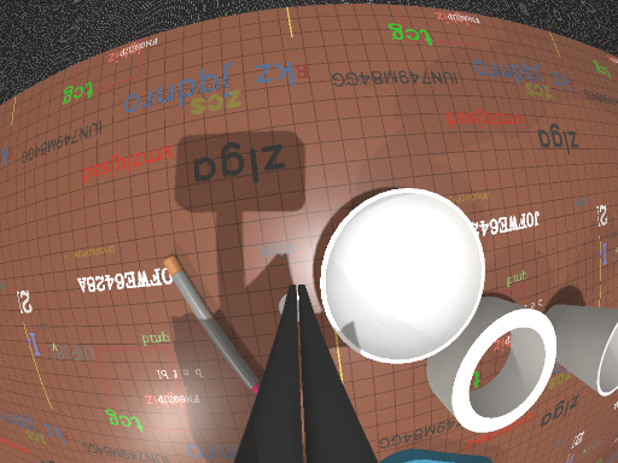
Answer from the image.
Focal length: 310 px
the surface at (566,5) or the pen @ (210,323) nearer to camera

the pen @ (210,323)

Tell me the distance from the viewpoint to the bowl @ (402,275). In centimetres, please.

21.6 centimetres

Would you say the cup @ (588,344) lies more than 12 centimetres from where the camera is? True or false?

true

